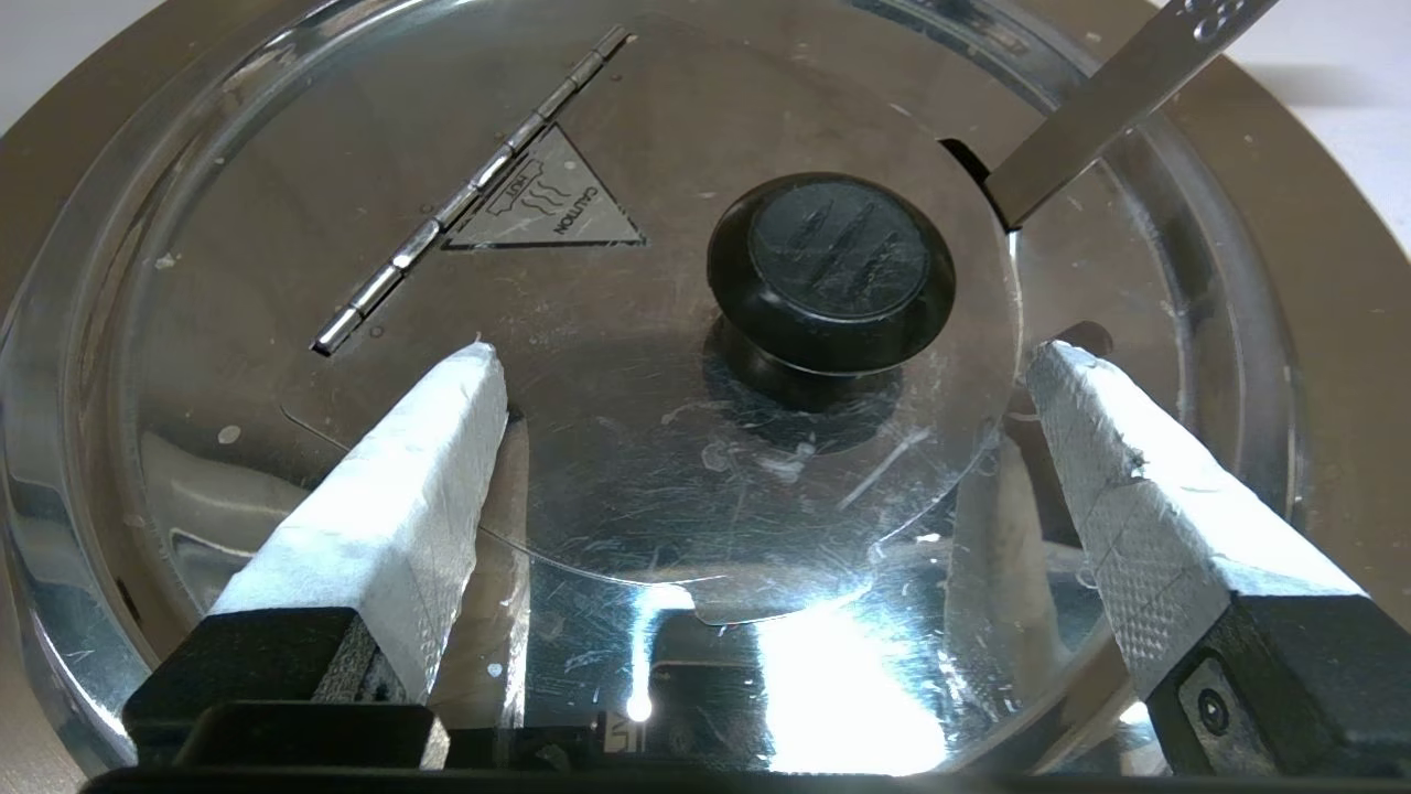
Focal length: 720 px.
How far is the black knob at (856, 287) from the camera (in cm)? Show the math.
Real span ≈ 4.3 cm
Edges: (721, 219), (939, 329)
Span in the image = √((939 − 721)² + (329 − 219)²) = 244 px
Depth = focal length × real span ÷ span in the image = 720 × 4.3 ÷ 244 = 12.7 cm
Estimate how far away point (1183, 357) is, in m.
0.144
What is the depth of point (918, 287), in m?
0.121
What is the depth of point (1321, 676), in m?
0.067
